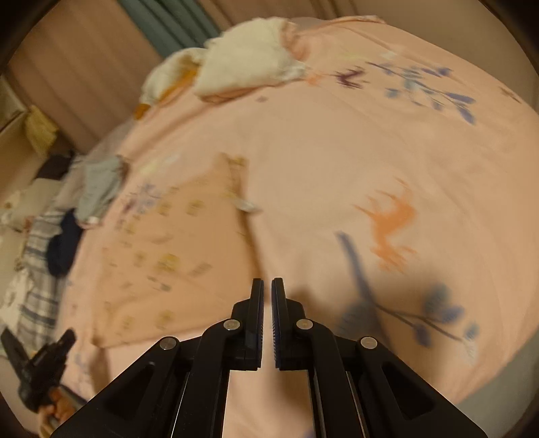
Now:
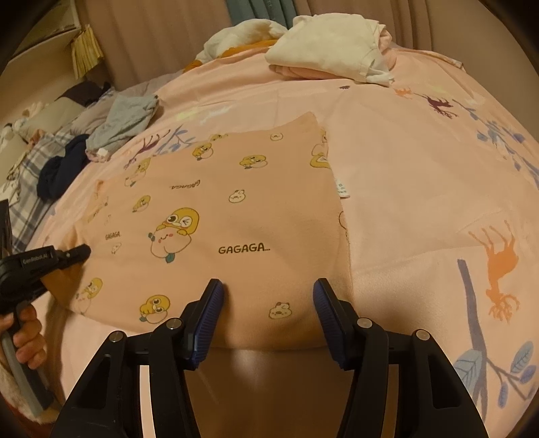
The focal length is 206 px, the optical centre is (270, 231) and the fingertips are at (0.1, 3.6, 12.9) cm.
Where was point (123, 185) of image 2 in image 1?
[121, 247]
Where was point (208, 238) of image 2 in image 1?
[185, 269]
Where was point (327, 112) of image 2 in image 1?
[247, 134]
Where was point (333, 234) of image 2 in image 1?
[240, 248]
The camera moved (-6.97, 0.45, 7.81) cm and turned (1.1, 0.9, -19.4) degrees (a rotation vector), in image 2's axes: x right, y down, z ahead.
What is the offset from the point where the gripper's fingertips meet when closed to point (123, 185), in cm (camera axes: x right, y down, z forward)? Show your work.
Same point in image 1: (121, 247)
Lens distortion: large, but it mostly cancels out here
Corrected for the turn = (121, 247) rotated by (-1.1, -0.9, 19.4) degrees = (119, 200)
Shift in y = 200 − 185 = 15 px
Pixels from centre = 200 − 231 = -31 px
Depth = (focal length × move down − pixels from centre × move ahead) / shift = (206 × 0.45 − (-31) × 7.81) / 15 = (92.7 − (-242.11)) / 15 = 334.81 / 15 = 22.3 cm
Right of the camera ≈ -20.0 cm
Down from the camera ≈ -6.2 cm
Offset = (right, down, depth) − fingertips = (-20.0, -6.2, 22.3) − (0.1, 3.6, 12.9) = (-20.1, -9.8, 9.4) cm
Would the fingertips close on that exact spot? no
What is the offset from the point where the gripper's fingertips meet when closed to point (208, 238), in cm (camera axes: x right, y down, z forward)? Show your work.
Same point in image 1: (185, 269)
Lens distortion: too large to triangulate
Depth ≈ 14.6 cm
Right of the camera ≈ -4.6 cm
Down from the camera ≈ 0.5 cm
Offset = (right, down, depth) − fingertips = (-4.6, 0.5, 14.6) − (0.1, 3.6, 12.9) = (-4.7, -3.1, 1.7) cm
Would the fingertips close on that exact spot? no
